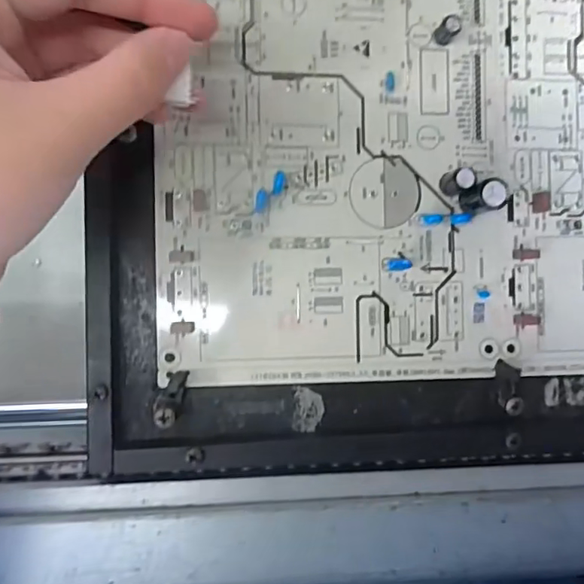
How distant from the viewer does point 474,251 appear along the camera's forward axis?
221mm

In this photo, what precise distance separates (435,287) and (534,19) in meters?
0.124

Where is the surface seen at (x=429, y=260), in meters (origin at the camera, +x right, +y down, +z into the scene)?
(0.058, -0.013, 0.220)

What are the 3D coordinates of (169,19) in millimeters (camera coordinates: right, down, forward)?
(-35, -79, 152)

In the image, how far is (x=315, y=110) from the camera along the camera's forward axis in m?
0.215

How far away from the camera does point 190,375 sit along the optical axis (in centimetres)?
21.2

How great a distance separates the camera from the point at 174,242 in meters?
0.210

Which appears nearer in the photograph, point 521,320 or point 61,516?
point 61,516

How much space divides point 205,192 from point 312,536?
14.3 cm

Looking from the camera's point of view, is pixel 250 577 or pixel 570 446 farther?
pixel 570 446

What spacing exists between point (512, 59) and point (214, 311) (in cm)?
16.6

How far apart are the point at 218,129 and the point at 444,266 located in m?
0.109

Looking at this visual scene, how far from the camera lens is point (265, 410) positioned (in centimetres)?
21.5

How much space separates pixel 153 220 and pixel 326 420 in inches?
4.21

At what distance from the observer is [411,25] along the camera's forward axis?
218mm

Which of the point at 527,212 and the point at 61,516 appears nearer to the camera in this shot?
the point at 61,516

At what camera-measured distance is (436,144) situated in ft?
0.720

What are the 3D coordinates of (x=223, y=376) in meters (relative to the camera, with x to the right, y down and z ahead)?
(-0.027, 0.034, 0.213)

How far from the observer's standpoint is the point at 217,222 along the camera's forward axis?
0.212 meters

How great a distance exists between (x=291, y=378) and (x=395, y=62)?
0.139 metres

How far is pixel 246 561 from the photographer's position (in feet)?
0.672
